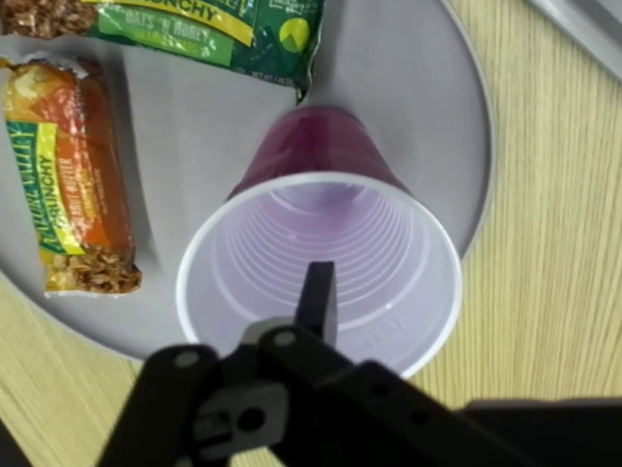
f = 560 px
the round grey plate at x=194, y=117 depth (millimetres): 268
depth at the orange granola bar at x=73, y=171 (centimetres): 24.4
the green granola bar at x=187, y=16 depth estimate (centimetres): 22.1
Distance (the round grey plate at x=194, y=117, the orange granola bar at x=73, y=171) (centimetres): 5.8
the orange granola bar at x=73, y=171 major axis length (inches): 4.5
